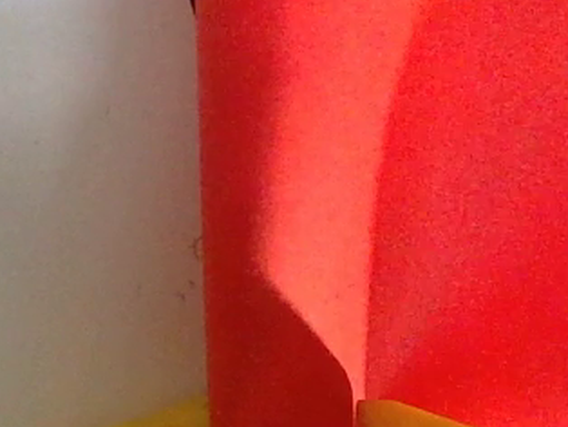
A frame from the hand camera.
[request] How distant is the spot at pixel <415, 328> from the spot at pixel <94, 29>?
[1] 57 millimetres
[2] 30 millimetres
[reply] 1
[request] What's the camera depth reading for the spot at pixel <111, 49>?
[1] 47 millimetres
[2] 85 millimetres
[3] 154 millimetres
[reply] 2
[request] Say the depth of the spot at pixel <369, 198>.
[1] 95 millimetres
[2] 154 millimetres
[3] 58 millimetres
[4] 36 millimetres
[reply] 1
